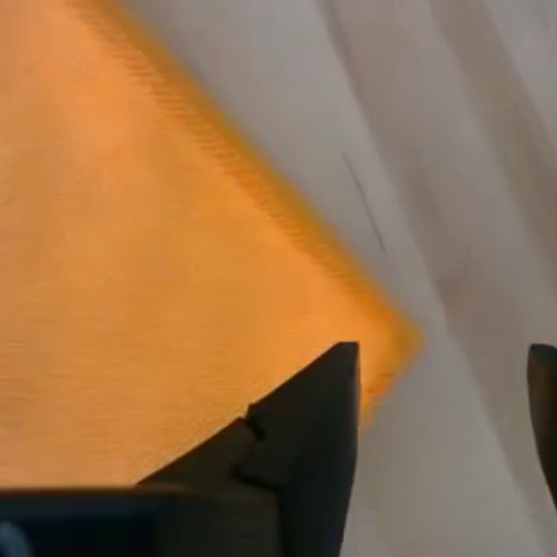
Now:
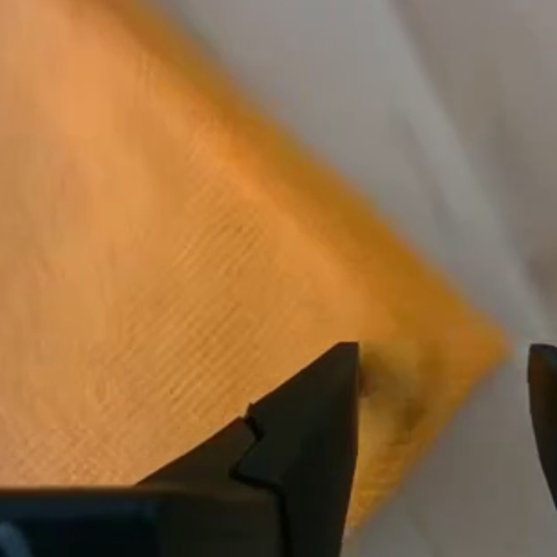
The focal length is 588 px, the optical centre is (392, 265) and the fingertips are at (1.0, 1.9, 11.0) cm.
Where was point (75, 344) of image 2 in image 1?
[93, 335]
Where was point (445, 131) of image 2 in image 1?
[382, 175]
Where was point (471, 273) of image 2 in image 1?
[400, 288]
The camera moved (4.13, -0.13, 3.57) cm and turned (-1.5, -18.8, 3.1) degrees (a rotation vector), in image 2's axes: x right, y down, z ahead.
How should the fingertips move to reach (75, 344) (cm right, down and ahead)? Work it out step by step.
Same point in image 1: (93, 335)
Lens distortion: small
Without the rotation = (93, 335) rotated by (1.5, 18.8, -3.1) degrees = (311, 323)
Parallax in x = 311 − 75 = 236 px
Pixels from centre = 311 − 392 = -81 px
Depth = (focal length × move right − pixels from centre × move ahead) / parallax = (588 × 4.13 − (-81) × 3.57) / 236 = (2428.44 − (-289.17)) / 236 = 2717.61 / 236 = 11.5 cm
Right of the camera = (x − centre x) × depth / focal length = (75 − 392) × 11.5 / 588 = -6.2 cm
Down from the camera = (y − centre y) × depth / focal length = (344 − 265) × 11.5 / 588 = 1.5 cm
From the fingertips = (right, down, depth) − fingertips = (-6.2, 1.5, 11.5) − (1.0, 1.9, 11.0) = (-7.2, -0.4, 0.5) cm
Would closing now pinch that exact spot? no
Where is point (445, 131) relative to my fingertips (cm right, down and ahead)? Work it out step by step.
Same point in image 1: (382, 175)
Lens distortion: small
Without the rotation = (382, 175) rotated by (1.5, 18.8, -3.1) degrees = (576, 150)
Parallax in x = 576 − 445 = 131 px
Pixels from centre = 576 − 392 = 184 px
Depth = (focal length × move right − pixels from centre × move ahead) / parallax = (588 × 4.13 − 184 × 3.57) / 131 = (2428.44 − 656.88) / 131 = 1771.56 / 131 = 13.5 cm
Right of the camera = (x − centre x) × depth / focal length = (445 − 392) × 13.5 / 588 = 1.2 cm
Down from the camera = (y − centre y) × depth / focal length = (131 − 265) × 13.5 / 588 = -3.1 cm
From the fingertips = (right, down, depth) − fingertips = (1.2, -3.1, 13.5) − (1.0, 1.9, 11.0) = (0.2, -5.0, 2.5) cm
Would closing now pinch that exact spot? no
